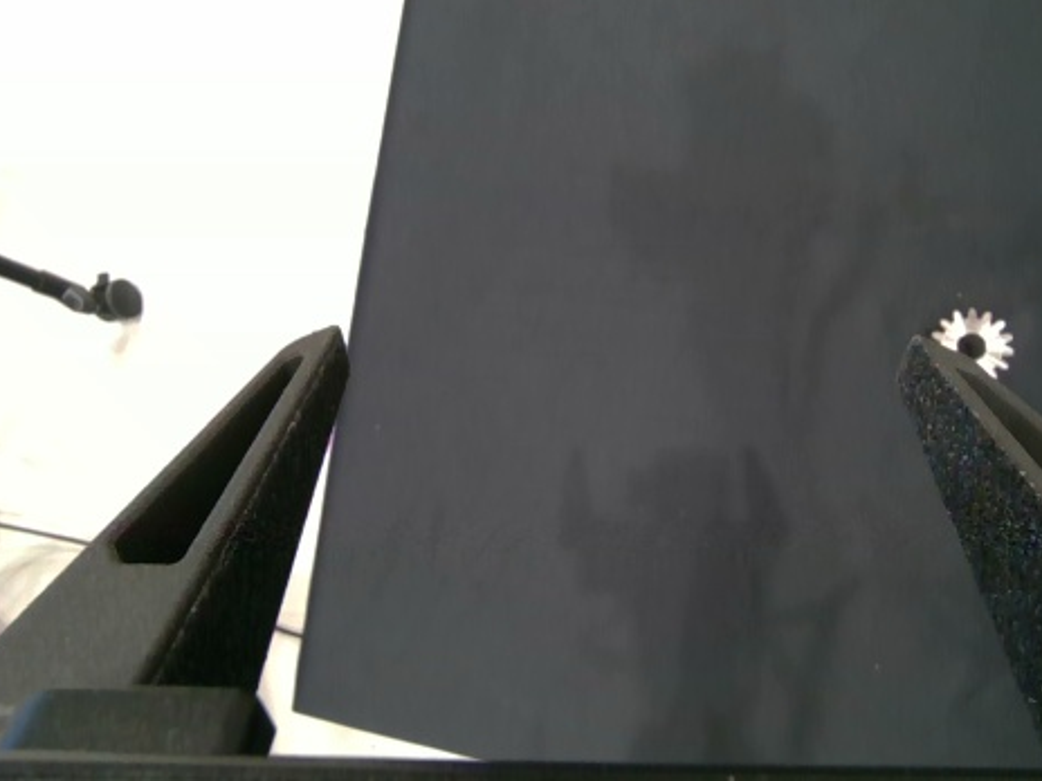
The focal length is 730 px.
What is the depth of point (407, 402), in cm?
48.4
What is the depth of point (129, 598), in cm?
7.3
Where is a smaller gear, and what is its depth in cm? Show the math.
Pixel: (975, 335)
Edge pixels: (950, 318), (1009, 356)
Apparent size = √((1009 - 950)² + (356 - 318)²) = 70 px
Actual size ≈ 3.7 cm
Distance from the camera = focal length · actual size / apparent size = 730 · 3.7 / 70 = 38.6 cm
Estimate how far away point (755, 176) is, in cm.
45.2
